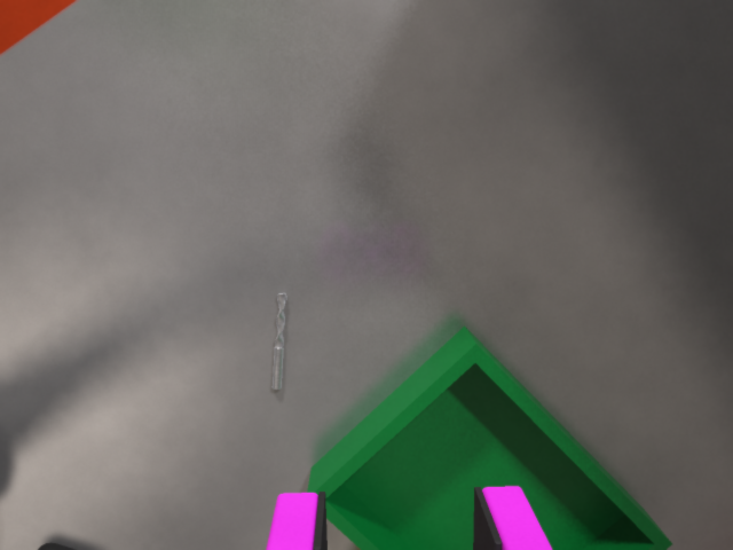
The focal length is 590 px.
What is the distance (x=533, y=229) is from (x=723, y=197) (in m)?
0.11

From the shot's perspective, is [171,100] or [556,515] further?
[556,515]

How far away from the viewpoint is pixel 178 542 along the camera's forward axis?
368mm

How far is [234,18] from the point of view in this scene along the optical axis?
1.025 feet

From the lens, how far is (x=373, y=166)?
32.7 cm

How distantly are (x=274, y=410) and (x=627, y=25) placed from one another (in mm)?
291

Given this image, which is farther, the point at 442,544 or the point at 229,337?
the point at 442,544

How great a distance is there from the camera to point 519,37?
0.32 m

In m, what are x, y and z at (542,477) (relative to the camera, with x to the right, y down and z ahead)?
(0.107, 0.123, 0.359)

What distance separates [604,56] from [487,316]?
0.508 feet

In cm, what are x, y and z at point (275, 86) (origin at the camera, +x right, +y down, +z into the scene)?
(-4.9, -10.1, 31.9)

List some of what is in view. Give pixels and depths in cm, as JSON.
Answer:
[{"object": "tray", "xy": [465, 455], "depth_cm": 35.6}]

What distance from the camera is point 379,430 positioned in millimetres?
320

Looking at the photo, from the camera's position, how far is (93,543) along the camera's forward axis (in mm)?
368

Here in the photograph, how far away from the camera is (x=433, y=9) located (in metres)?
0.31

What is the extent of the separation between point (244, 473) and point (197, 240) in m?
0.14

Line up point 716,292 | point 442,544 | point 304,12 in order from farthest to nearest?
point 442,544, point 716,292, point 304,12

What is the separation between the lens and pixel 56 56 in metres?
0.32
